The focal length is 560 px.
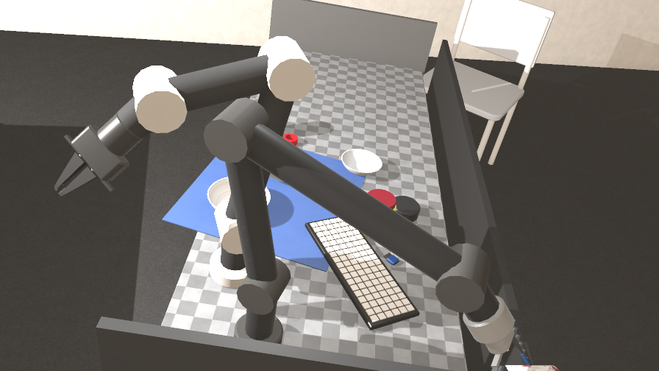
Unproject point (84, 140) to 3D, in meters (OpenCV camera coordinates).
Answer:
(-0.440, -0.081, 1.012)

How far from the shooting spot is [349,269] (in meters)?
1.354

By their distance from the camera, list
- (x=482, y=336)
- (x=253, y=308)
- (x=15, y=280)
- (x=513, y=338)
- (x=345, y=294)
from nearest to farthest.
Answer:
(x=482, y=336)
(x=513, y=338)
(x=253, y=308)
(x=345, y=294)
(x=15, y=280)

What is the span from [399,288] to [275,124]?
0.520 metres

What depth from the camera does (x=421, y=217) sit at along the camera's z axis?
158.8cm

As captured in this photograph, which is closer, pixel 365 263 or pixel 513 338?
pixel 513 338

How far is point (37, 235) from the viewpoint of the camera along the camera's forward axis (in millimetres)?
2142

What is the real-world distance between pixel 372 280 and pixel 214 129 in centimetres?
63.0

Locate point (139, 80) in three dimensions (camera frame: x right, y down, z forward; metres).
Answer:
(-0.337, -0.186, 0.998)

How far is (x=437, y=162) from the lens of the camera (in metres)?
2.054

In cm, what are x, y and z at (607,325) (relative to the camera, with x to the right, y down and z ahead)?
(109.8, 55.3, 221.8)

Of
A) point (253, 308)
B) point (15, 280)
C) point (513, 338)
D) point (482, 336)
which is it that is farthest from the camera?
point (15, 280)

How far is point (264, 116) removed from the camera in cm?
90.6

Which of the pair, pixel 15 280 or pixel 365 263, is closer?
pixel 365 263

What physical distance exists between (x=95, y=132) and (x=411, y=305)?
0.766 m

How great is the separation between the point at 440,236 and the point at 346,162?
1.245 feet

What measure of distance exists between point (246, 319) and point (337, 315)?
0.745 ft

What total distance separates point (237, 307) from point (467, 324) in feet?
1.744

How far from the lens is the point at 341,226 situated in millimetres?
1475

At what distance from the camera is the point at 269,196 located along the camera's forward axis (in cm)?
148.4

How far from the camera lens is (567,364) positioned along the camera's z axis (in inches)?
79.99

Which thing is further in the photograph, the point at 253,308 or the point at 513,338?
the point at 253,308

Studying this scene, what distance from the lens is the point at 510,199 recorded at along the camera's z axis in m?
2.817
